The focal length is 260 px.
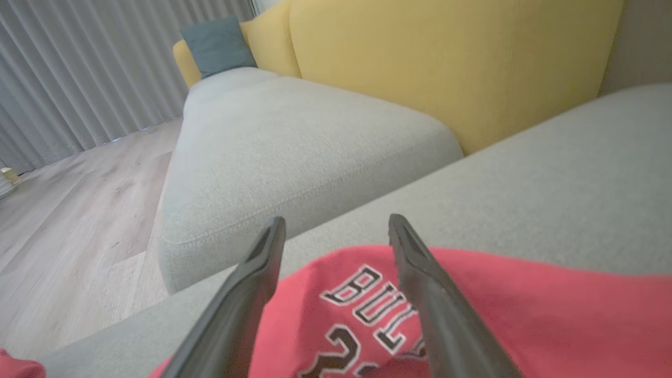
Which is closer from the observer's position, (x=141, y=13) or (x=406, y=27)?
(x=406, y=27)

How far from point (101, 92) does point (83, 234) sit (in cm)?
227.6

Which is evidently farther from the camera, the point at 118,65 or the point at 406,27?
the point at 118,65

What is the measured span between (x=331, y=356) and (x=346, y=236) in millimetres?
149

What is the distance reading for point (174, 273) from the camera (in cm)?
36.3

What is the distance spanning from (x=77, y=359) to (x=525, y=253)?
35.2cm

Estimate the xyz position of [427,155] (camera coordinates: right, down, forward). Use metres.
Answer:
(0.158, -0.057, 0.458)

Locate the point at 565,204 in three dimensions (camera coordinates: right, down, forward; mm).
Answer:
(179, 12, 200)

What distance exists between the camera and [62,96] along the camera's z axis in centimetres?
253.3

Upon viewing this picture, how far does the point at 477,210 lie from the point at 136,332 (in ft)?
0.991

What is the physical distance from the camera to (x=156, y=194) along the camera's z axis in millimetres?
1365

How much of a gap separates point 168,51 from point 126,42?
377 millimetres

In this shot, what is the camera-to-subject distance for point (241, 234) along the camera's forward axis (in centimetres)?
37.1

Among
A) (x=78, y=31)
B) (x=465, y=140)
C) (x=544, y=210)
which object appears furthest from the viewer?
(x=78, y=31)

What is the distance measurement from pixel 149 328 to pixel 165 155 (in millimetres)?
2035

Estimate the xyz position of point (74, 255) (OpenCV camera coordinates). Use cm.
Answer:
(-109.3, 27.6, 104.2)

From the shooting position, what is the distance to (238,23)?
2.255 metres

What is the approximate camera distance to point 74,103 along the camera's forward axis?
259.0 centimetres

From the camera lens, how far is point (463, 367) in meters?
0.054

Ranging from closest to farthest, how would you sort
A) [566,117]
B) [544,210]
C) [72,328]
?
[544,210], [566,117], [72,328]

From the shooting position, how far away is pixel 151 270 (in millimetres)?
854

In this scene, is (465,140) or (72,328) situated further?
(72,328)

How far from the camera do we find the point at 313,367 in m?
0.094
